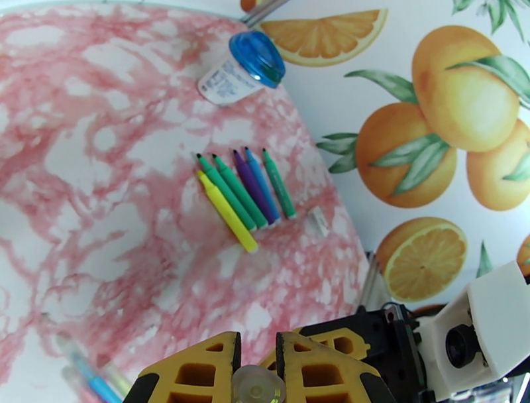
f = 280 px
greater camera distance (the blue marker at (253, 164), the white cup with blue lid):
blue marker
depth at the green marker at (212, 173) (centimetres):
34.1
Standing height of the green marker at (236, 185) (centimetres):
1.5
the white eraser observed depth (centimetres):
50.8
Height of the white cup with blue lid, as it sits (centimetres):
11.3
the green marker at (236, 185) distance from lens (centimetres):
36.6
